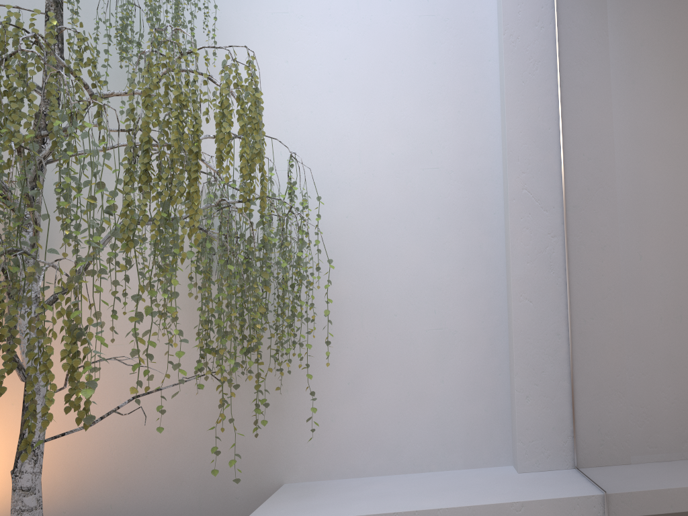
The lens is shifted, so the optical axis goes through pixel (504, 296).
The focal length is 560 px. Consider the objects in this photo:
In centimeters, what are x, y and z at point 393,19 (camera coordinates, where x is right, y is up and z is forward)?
(-64, 153, 313)

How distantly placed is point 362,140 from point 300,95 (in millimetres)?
407

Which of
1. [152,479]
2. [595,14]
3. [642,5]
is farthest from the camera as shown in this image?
[152,479]

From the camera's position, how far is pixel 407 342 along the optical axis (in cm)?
298

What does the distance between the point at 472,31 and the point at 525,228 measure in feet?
3.97

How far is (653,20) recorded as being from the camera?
1.74 m

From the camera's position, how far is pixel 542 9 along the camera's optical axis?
9.99ft

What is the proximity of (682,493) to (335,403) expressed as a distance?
1897mm

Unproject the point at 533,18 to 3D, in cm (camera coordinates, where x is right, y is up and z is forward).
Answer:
(13, 149, 303)

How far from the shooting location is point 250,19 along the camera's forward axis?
3.04 metres

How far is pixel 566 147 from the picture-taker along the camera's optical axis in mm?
2884

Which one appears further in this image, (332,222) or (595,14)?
(332,222)

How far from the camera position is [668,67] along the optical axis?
1.64 m

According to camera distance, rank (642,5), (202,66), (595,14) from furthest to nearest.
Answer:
(202,66) > (595,14) > (642,5)

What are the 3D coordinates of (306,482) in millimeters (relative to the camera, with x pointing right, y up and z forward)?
(-976, -941, 2859)

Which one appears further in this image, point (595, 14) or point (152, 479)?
point (152, 479)

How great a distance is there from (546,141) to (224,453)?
7.44 ft

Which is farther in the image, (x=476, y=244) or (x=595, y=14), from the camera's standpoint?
(x=476, y=244)

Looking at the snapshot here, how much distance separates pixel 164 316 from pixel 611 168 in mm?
1641

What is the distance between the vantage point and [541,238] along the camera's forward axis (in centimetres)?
293

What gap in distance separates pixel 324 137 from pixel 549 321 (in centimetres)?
156

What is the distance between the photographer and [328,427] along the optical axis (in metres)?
2.90

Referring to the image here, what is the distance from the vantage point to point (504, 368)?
9.95 feet
